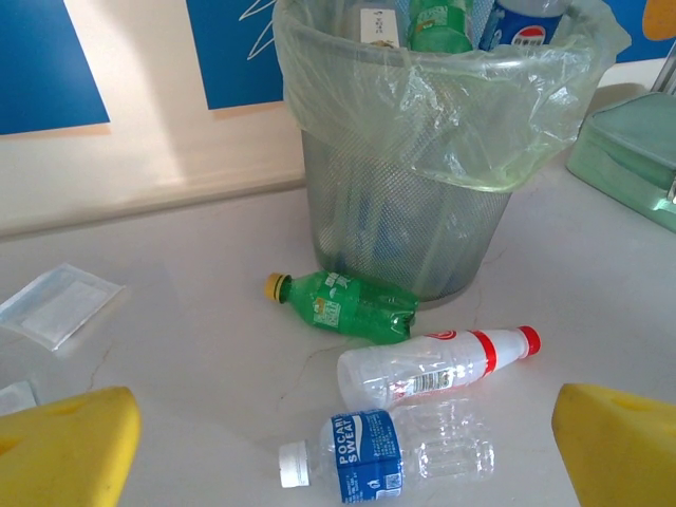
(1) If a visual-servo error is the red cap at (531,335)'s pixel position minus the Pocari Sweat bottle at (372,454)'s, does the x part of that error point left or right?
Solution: right
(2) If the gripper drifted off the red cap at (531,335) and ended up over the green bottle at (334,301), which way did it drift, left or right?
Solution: left
